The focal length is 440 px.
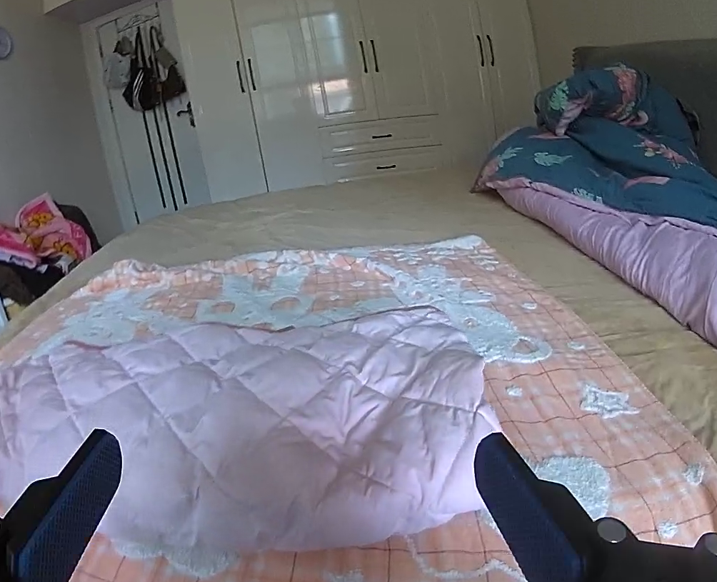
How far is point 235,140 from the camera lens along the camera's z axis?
270.2 centimetres

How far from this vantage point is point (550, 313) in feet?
2.044

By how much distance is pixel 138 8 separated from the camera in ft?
8.667

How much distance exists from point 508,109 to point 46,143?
10.338 feet

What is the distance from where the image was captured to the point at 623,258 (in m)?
0.695

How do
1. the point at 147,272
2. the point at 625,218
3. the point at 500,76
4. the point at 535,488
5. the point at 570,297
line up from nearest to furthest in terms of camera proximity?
the point at 535,488, the point at 570,297, the point at 625,218, the point at 147,272, the point at 500,76

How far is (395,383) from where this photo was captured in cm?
35.7

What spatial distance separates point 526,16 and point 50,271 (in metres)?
3.303

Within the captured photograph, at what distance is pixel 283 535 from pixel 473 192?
141.9cm

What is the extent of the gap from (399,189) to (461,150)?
1.409 metres

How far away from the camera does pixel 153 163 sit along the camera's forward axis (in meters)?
3.208

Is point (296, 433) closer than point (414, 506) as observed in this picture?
No

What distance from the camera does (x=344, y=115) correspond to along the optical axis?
106.04 inches

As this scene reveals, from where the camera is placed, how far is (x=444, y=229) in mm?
1100

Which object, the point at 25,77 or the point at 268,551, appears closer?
the point at 268,551

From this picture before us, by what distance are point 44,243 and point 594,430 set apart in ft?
8.241

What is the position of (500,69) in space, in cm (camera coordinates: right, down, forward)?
(100.9, -149.9, 261.0)

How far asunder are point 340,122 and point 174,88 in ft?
4.459

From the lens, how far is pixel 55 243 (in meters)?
1.972

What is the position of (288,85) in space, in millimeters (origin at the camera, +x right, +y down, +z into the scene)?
(-412, -1333, 2588)

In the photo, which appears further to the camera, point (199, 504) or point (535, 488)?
point (199, 504)

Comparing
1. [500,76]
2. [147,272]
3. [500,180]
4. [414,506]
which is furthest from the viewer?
[500,76]

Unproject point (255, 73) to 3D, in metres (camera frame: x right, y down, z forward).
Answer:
(-0.624, -1.417, 2.538)
